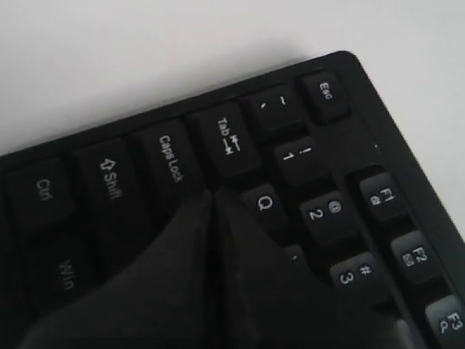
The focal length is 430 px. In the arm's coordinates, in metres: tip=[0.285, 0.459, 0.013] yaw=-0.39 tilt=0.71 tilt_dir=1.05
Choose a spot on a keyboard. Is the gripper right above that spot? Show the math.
Keyboard: at (303, 138)
Spot straight below the gripper: (202, 247)
Offset right in the picture ≈ 0.031 m
Offset up in the picture ≈ 0.033 m
Picture right, in the arm's axes = (cos(yaw), sin(yaw)) = (cos(-0.39), sin(-0.39)) = (0.925, -0.380)
Picture up, in the arm's axes = (-sin(yaw), cos(yaw)) = (0.380, 0.925)
Move = offset right × picture right + offset up × picture up = 0.031 × (0.925, -0.380) + 0.033 × (0.380, 0.925) = (0.041, 0.019) m
New position = tip + move = (0.285, 0.459) + (0.041, 0.019) = (0.326, 0.478) m
Distance to move = √(0.041² + 0.019²) = 0.045 m
Lined up (within 0.02 m)? 0.045 ≥ 0.02, so no
